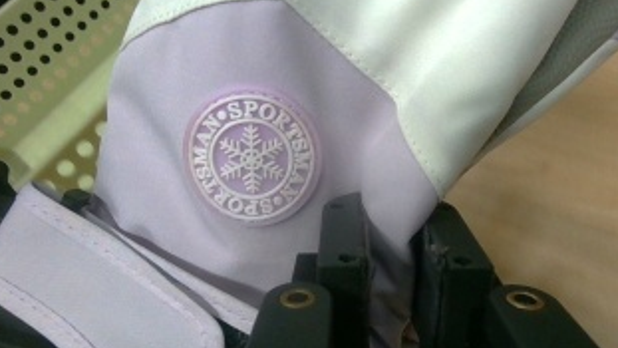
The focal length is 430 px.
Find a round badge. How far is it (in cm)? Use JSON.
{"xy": [251, 140], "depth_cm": 9.8}
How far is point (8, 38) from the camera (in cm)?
35.8
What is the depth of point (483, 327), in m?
0.075
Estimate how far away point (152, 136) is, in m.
0.106
